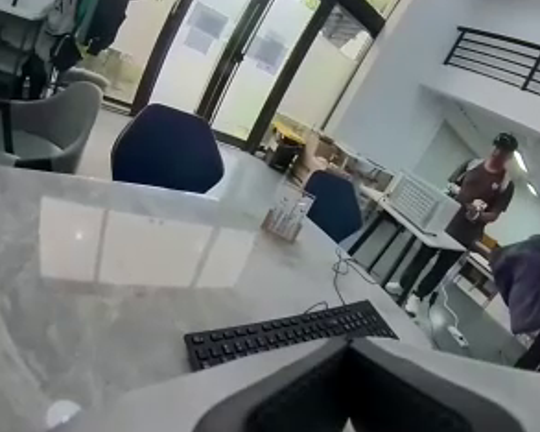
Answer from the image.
Figure out whether the surface at (478, 377) or the keyboard near (284, 335) is nearer the camera. surface at (478, 377)
Depth to the surface at (323, 329), please. Use cm. 49.4
Is the separation between the surface at (249, 100) and the camera under 500 centimeters? Answer yes or no. yes
Is the surface at (286, 220) less than 30 centimeters from the camera? Answer yes or no. no
Compared with the surface at (422, 19), is the surface at (533, 109) closer to the camera? Answer yes or no. yes
